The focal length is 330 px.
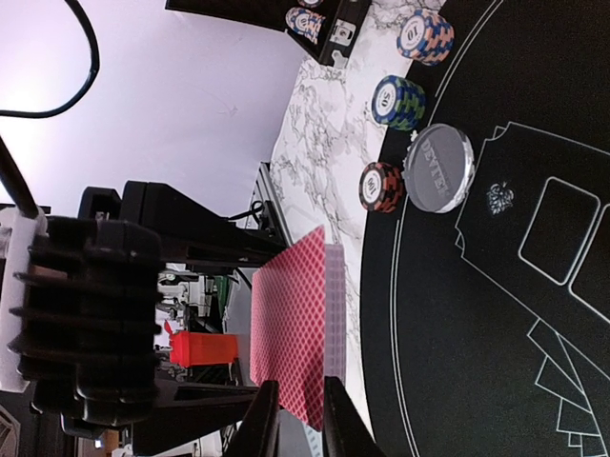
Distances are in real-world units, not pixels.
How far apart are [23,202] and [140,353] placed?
4.1 centimetres

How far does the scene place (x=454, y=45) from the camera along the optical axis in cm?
19.2

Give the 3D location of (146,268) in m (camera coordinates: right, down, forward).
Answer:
(-0.024, 0.007, 0.049)

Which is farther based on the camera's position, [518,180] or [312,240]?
[518,180]

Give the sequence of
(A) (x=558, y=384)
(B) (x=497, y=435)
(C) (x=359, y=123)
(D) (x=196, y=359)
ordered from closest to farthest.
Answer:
(A) (x=558, y=384)
(B) (x=497, y=435)
(C) (x=359, y=123)
(D) (x=196, y=359)

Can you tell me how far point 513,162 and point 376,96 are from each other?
128 millimetres

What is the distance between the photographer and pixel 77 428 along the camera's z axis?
8.6 centimetres

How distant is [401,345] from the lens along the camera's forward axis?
0.230m

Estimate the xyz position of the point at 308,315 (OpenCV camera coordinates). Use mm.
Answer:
(4, 31, 111)

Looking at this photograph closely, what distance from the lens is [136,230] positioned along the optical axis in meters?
0.050

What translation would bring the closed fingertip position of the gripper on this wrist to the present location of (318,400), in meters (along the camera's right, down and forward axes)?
(0.006, 0.005, 0.004)

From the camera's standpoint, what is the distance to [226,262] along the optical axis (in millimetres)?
160

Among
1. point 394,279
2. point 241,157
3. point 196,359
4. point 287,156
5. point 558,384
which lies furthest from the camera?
point 196,359

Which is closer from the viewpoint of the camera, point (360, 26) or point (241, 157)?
point (360, 26)

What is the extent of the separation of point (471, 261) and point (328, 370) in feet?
0.412

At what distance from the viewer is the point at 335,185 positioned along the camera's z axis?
360 millimetres

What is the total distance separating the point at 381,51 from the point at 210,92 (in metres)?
0.374

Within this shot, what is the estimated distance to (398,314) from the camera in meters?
0.238

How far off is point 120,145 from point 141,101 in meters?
0.104

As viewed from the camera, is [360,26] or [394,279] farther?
[360,26]

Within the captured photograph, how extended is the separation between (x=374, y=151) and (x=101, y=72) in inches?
19.93

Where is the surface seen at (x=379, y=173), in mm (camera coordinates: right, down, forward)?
(64, -41, 248)

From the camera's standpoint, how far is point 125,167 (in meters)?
0.610

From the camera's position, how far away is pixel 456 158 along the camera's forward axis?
186mm

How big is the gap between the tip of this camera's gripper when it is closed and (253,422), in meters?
0.028

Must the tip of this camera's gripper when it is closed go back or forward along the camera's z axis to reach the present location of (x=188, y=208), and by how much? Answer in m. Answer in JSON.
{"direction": "forward", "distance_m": 0.035}

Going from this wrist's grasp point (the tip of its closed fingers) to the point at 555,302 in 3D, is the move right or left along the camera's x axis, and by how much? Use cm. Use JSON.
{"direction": "right", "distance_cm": 12.4}
